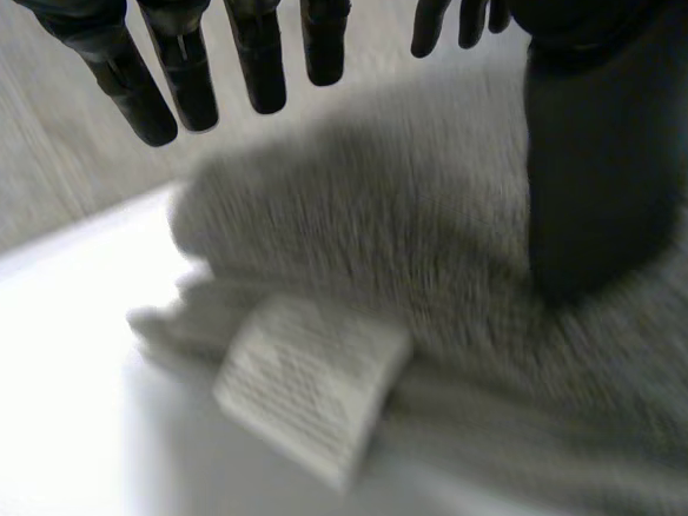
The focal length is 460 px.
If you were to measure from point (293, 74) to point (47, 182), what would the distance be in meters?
0.38

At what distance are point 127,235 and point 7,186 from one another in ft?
0.51

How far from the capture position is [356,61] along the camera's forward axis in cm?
78.0

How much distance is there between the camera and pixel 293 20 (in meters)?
0.70

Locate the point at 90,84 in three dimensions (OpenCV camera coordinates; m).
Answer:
(-0.309, -0.212, 0.553)

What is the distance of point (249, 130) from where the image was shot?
2.251 feet

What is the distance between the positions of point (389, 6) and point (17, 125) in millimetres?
607

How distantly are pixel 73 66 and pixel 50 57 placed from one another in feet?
0.08

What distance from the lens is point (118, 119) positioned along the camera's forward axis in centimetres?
57.8

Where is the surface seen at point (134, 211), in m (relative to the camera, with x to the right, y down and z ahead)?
(-0.258, -0.057, 0.565)

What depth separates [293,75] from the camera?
2.344 feet

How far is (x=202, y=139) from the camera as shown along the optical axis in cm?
64.6

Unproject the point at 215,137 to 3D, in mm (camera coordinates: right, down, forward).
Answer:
(-184, -173, 656)

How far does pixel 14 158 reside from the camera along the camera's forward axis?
20.49 inches

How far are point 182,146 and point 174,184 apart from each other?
0.177 feet

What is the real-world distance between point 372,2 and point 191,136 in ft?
1.31

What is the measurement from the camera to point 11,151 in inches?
20.36

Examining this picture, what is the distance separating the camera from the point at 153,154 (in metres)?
0.61
